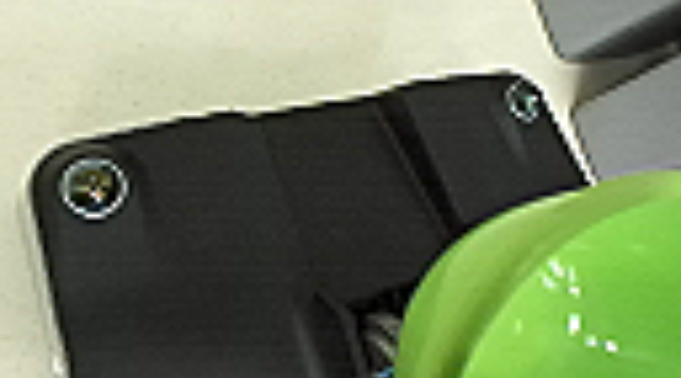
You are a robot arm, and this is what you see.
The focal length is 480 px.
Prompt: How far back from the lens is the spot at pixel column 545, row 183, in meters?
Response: About 0.625 meters from the camera.

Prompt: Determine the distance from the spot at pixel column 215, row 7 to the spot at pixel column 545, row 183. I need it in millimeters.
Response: About 611 millimeters, straight-line.

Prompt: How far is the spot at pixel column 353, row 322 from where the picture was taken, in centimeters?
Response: Looks like 40.2 centimeters.

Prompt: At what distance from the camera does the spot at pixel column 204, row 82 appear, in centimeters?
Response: Somewhere near 79.9 centimeters.

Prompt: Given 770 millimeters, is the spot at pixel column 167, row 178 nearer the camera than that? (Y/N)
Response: Y.

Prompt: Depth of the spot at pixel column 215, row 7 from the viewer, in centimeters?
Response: That's 84.2 centimeters.

